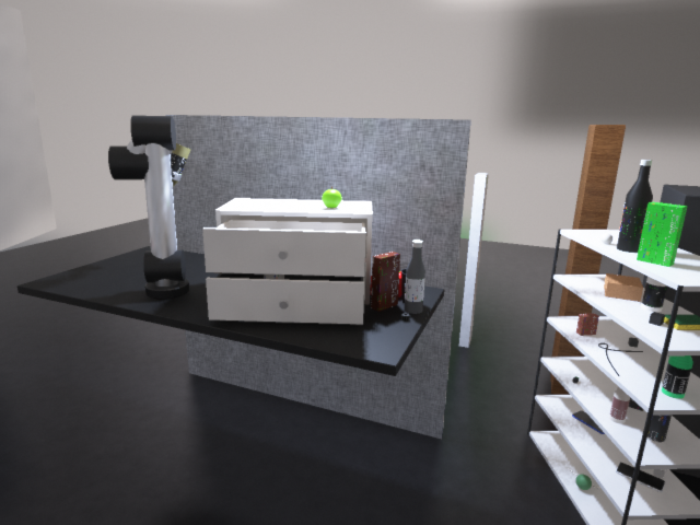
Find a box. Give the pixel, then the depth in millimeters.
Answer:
[385,280], 1482 millimeters

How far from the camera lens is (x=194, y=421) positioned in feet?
7.224

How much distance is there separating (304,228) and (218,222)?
27.6 cm

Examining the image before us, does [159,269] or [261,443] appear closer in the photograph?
[159,269]

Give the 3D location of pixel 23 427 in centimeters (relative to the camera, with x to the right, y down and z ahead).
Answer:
(-150.3, 75.8, 213.9)

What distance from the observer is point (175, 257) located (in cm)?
156.2

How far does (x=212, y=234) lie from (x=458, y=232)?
38.48 inches

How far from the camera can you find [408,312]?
1490mm

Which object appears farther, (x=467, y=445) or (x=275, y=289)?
(x=467, y=445)

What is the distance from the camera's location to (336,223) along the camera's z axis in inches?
60.02

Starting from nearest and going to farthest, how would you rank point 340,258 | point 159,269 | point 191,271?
point 340,258
point 159,269
point 191,271

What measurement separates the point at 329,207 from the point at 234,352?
1.254 m

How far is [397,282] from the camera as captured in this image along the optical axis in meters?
1.526

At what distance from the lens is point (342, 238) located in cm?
129.3

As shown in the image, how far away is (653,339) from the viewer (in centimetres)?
135.7

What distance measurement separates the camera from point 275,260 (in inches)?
51.84

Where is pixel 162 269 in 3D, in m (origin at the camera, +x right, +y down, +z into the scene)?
(-0.625, 0.024, 1.547)

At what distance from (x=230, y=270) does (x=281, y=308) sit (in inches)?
7.23

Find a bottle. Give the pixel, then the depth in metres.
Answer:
(415, 280), 1.452 metres
